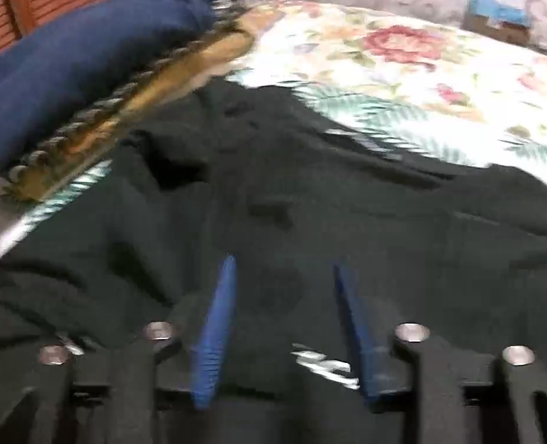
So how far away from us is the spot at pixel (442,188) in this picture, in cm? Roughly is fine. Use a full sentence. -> The estimated depth of the spot at pixel (442,188) from the camera is 22 cm.
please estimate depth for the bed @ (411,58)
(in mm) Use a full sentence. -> The camera sees the bed @ (411,58) at a depth of 921 mm.
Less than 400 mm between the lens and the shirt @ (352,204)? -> yes
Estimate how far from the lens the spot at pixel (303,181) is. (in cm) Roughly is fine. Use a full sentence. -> Looking through the camera, the spot at pixel (303,181) is about 24 cm away.
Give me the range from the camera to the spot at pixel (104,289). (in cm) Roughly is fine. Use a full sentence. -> The camera sees the spot at pixel (104,289) at a depth of 19 cm.
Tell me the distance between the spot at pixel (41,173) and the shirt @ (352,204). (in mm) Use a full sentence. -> A straight line from the spot at pixel (41,173) to the shirt @ (352,204) would be 241 mm long.
